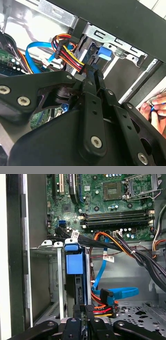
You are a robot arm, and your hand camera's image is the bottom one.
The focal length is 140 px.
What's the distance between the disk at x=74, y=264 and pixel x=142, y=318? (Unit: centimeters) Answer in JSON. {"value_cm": 17.4}
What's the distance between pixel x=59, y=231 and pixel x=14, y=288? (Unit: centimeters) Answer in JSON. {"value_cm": 14.6}
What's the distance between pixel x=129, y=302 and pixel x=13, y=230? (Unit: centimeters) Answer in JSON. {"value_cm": 29.3}
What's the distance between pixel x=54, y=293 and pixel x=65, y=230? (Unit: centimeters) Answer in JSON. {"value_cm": 15.7}
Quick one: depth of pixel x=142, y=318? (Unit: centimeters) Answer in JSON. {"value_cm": 25.5}
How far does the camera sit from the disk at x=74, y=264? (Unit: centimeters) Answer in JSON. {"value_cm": 18.3}
